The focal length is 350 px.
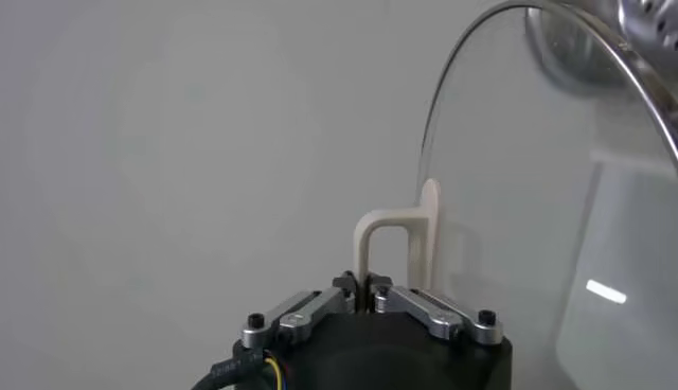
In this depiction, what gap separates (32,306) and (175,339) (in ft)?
0.81

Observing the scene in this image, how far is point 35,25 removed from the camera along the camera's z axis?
484 millimetres

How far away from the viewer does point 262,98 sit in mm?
480

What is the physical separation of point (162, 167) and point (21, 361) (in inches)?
17.56

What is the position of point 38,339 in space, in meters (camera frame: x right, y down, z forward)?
(-0.512, 0.236, 0.591)

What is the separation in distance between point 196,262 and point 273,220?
0.471 ft

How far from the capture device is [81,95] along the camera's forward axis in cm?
50.3

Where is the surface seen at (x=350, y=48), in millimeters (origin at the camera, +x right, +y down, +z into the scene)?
(14, -200, 459)

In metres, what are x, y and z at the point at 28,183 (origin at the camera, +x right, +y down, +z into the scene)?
(-0.483, -0.026, 0.538)

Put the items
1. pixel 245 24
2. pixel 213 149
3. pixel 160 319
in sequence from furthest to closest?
pixel 160 319 → pixel 213 149 → pixel 245 24

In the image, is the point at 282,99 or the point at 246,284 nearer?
the point at 282,99

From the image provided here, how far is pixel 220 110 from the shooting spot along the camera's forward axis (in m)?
0.49

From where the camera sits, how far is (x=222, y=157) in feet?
1.65

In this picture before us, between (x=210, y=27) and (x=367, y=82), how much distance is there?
0.724 ft

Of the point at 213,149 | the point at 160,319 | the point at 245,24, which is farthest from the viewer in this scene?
the point at 160,319

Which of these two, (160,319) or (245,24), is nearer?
(245,24)

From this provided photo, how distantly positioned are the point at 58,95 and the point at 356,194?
0.46 m

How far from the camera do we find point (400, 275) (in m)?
0.53

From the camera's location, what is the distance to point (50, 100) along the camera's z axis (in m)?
0.51

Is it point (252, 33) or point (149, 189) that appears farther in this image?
point (149, 189)

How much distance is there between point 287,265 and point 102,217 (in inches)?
11.91

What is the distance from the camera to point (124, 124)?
1.664ft

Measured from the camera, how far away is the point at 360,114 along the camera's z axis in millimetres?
477
